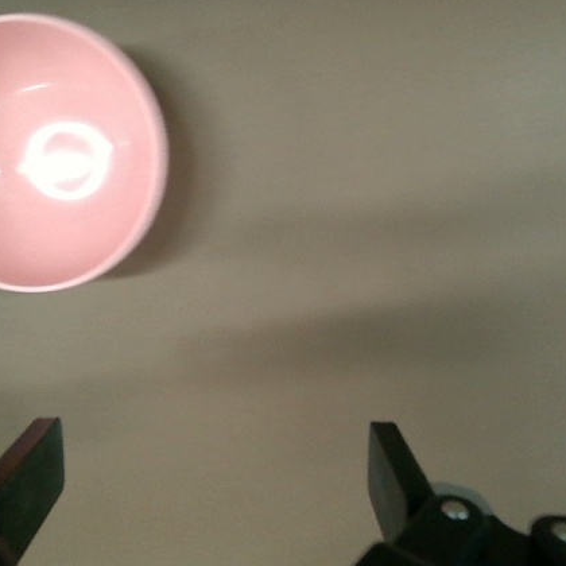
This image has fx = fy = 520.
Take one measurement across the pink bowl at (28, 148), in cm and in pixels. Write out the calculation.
Actual size ~ 13.9 cm
Opposite edges: (26, 15), (26, 291)
Apparent size = 291 - 15 = 276 px
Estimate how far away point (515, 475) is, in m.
0.328
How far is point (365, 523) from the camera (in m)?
0.333
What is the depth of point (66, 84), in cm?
29.2
